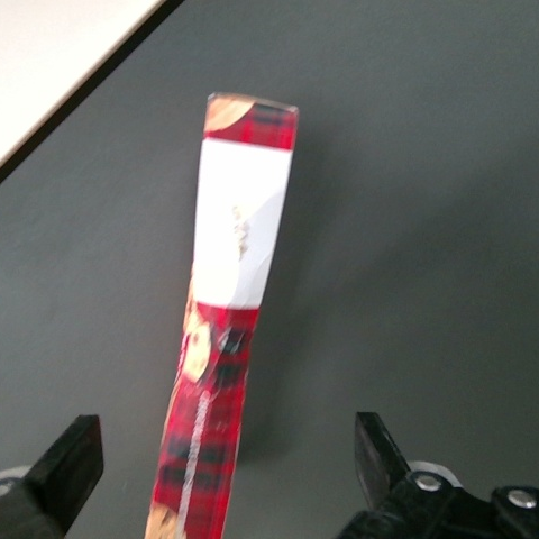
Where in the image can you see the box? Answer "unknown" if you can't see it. <224, 337>
